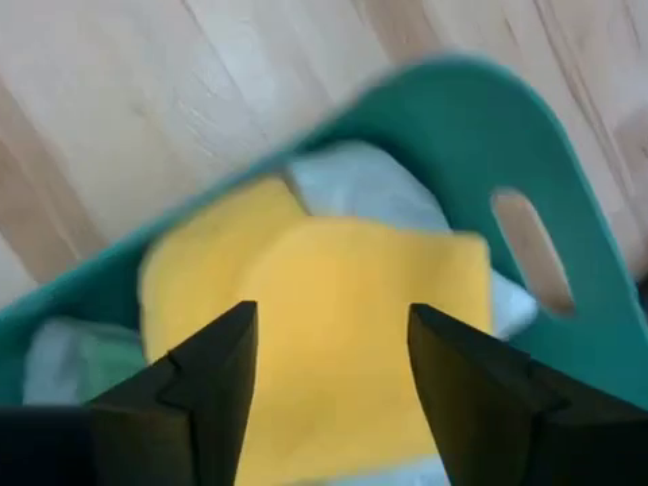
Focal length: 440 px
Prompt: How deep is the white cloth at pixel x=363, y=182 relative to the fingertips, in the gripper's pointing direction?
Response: roughly 79 millimeters

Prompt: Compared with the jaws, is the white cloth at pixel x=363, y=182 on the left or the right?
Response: right

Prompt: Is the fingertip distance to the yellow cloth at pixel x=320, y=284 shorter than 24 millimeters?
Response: nope

